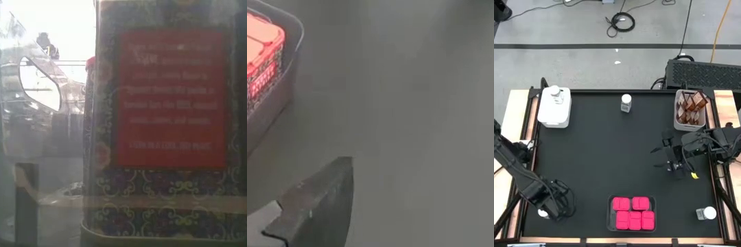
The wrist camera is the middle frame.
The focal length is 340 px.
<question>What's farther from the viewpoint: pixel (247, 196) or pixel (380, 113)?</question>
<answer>pixel (380, 113)</answer>
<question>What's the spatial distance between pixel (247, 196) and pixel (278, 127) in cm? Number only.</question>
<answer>7.3</answer>
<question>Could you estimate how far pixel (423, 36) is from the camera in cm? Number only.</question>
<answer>46.1</answer>
